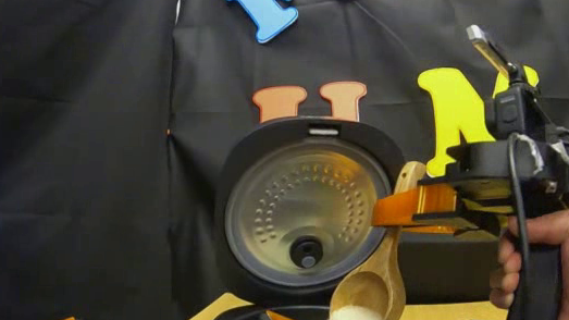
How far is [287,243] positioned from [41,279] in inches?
26.81

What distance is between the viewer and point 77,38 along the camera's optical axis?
2.542ft

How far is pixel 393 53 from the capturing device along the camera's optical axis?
0.864 metres

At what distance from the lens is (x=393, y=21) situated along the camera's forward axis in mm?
866

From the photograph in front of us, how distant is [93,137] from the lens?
81.1cm

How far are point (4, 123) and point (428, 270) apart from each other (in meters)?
1.089

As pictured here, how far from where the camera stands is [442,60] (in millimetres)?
797

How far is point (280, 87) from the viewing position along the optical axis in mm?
998

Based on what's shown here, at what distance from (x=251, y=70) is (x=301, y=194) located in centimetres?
75.0

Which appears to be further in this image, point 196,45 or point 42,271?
point 196,45

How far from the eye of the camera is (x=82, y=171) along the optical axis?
77.7cm

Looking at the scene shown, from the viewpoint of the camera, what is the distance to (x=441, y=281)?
0.751 metres

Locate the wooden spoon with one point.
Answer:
(379,277)

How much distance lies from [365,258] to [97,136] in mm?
759

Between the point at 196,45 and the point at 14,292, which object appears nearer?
the point at 14,292

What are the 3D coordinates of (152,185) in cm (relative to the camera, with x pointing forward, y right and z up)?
(96.5, -38.6, -8.6)

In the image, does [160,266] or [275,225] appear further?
[160,266]

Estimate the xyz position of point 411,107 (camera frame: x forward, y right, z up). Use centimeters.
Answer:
(83.6, 33.1, 14.9)
